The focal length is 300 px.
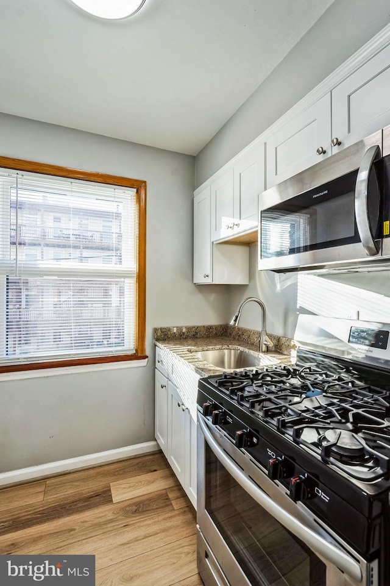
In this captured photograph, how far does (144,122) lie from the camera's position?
2.20 metres

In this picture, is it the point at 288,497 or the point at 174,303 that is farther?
the point at 174,303

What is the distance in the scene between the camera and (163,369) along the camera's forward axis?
2281mm

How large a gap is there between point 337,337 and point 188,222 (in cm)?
172

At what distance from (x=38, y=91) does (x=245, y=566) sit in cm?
262

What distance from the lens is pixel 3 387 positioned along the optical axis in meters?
2.12

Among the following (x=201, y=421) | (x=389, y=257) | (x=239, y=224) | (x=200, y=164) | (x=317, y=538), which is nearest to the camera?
(x=317, y=538)

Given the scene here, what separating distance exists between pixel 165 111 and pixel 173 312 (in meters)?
1.54

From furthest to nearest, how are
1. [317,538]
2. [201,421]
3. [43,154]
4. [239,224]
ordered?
[43,154], [239,224], [201,421], [317,538]

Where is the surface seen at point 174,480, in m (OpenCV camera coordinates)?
(-0.15, 1.34, 2.12)

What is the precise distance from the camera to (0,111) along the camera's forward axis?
2.06m

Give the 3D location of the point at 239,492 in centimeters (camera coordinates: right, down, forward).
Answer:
(16, 72, 108)

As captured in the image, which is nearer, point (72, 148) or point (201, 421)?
point (201, 421)

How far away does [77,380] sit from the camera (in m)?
2.32

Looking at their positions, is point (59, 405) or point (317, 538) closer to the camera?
point (317, 538)

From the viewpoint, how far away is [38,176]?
2203mm

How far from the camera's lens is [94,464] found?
233cm

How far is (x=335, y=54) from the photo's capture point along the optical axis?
1323 mm

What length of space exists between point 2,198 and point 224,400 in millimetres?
2067

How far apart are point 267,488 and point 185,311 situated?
1.84 m

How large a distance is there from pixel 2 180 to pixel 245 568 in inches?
101

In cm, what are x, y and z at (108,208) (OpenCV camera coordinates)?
(-71, -69, 243)

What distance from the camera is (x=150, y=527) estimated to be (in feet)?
5.61
